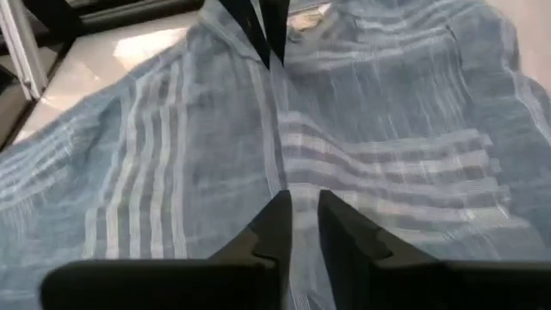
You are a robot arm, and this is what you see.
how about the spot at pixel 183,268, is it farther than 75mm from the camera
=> Nope
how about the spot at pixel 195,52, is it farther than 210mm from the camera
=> Yep
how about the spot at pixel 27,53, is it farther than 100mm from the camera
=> Yep
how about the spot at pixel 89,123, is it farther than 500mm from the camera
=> Nope
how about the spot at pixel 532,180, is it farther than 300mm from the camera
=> Nope
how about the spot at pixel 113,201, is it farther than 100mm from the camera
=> Yep
